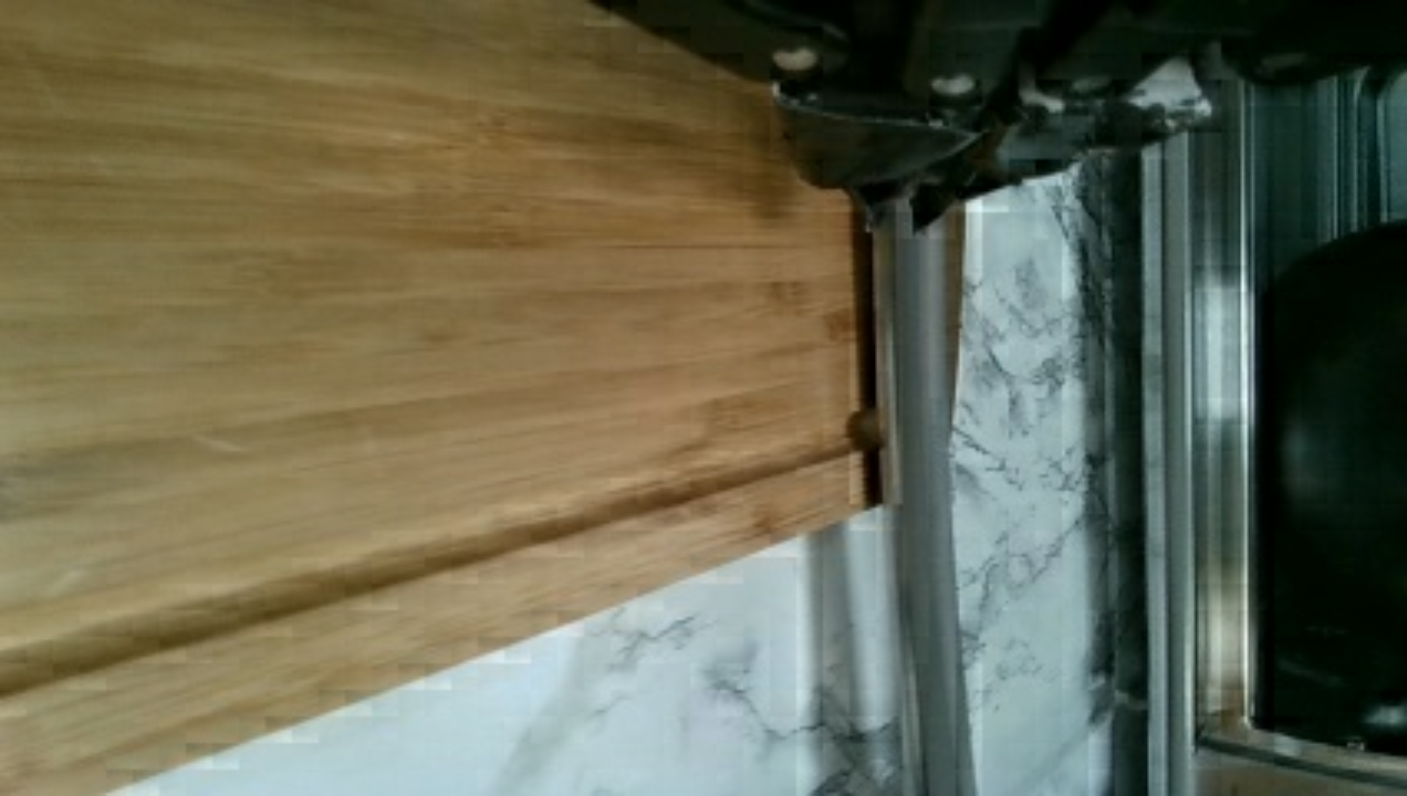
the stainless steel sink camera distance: 462 mm
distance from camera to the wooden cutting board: 140 mm
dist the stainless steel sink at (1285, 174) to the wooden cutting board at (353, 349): 452 mm
